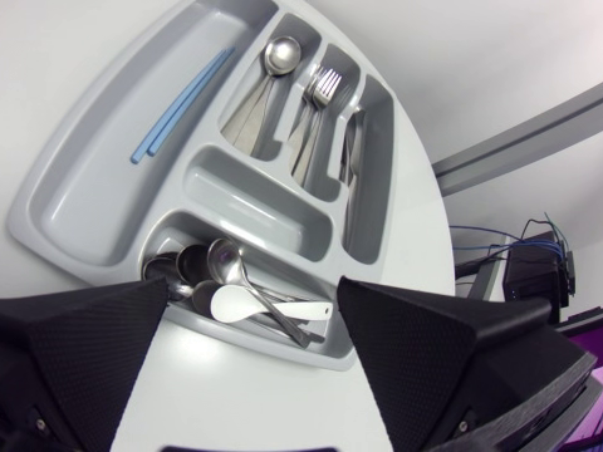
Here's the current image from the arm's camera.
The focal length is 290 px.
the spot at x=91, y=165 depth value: 16 centimeters
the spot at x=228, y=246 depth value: 19 centimeters
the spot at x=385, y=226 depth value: 28 centimeters
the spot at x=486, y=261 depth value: 85 centimeters
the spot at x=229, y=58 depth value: 27 centimeters
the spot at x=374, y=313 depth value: 8 centimeters
